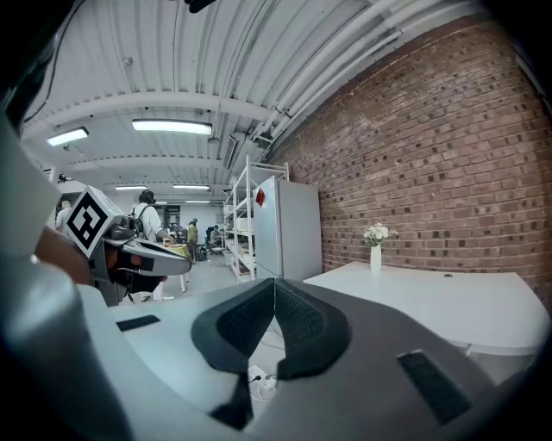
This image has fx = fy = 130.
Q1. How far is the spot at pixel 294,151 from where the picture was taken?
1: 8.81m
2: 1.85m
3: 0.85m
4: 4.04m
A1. 2

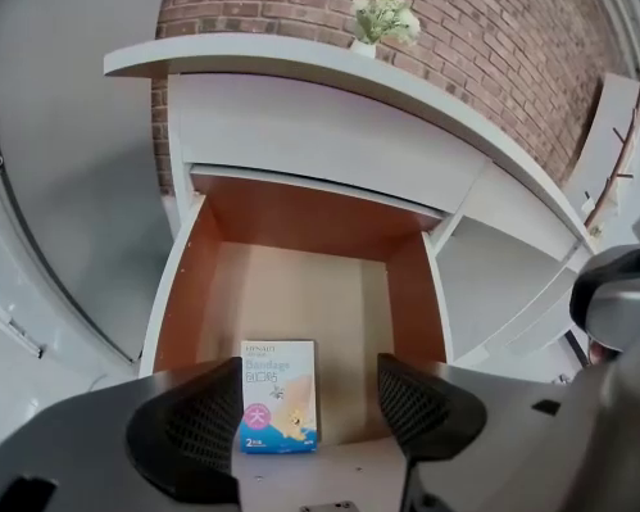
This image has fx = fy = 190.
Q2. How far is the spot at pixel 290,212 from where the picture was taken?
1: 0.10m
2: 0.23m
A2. 2

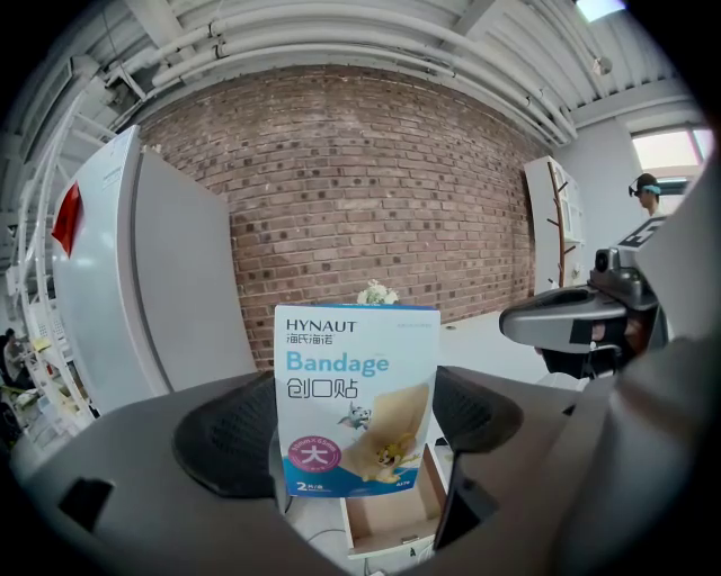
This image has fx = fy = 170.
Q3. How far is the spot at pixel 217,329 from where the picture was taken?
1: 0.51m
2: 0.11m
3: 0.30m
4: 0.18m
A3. 1

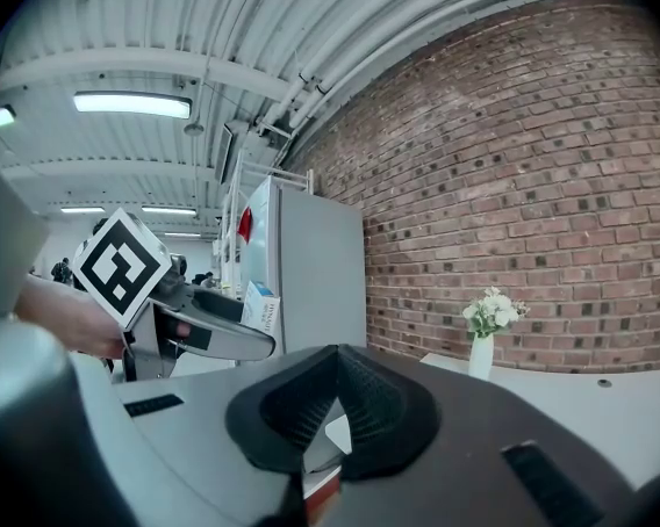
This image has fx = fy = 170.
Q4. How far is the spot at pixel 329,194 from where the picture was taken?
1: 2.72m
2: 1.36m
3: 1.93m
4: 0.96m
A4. 2

